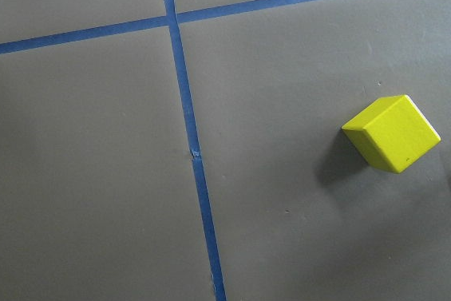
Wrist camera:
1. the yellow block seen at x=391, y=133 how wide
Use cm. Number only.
6.1
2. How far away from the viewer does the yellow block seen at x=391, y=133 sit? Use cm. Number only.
31.2
